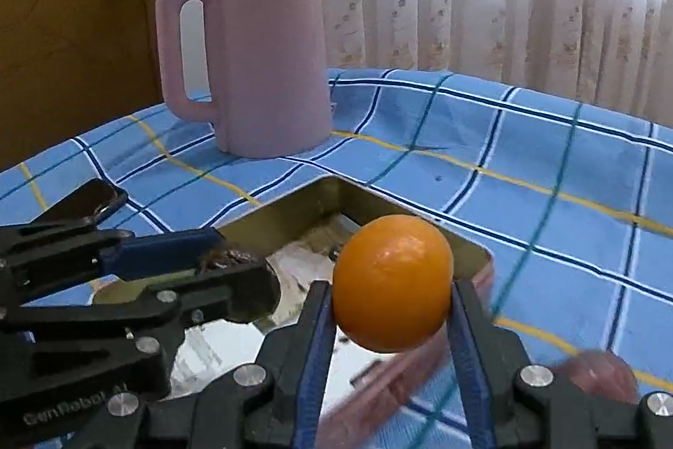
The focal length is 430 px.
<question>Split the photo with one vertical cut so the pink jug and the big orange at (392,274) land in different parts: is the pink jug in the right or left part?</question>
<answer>Left</answer>
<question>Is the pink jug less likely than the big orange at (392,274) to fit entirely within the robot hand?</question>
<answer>Yes</answer>
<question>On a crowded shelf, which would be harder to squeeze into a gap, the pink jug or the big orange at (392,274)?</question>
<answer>The pink jug</answer>
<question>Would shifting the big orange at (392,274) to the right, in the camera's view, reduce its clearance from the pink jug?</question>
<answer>No</answer>
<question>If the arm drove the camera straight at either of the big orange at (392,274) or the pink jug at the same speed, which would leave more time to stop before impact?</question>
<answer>The pink jug</answer>
